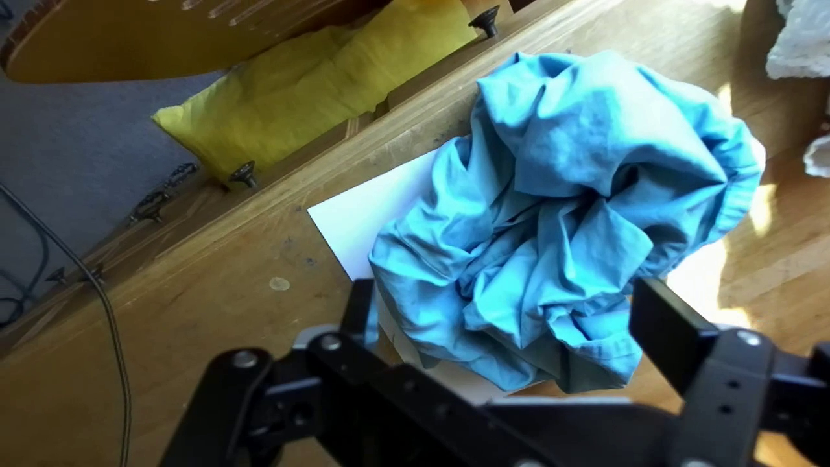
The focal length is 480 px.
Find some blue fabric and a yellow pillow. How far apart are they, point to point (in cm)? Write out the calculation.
Blue fabric: at (600, 177), depth ~ 28.4 cm
Yellow pillow: at (318, 80), depth ~ 62.0 cm
Offset across the image ~ 29.2 cm
Depth offset = 62.0 - 28.4 = 33.6 cm
Distance = sqrt(offset across the image**2 + depth offset**2) = sqrt(29.2**2 + 33.6**2) = 44.5 cm
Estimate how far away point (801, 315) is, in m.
0.48
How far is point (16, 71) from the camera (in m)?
0.31
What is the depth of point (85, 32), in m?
0.32
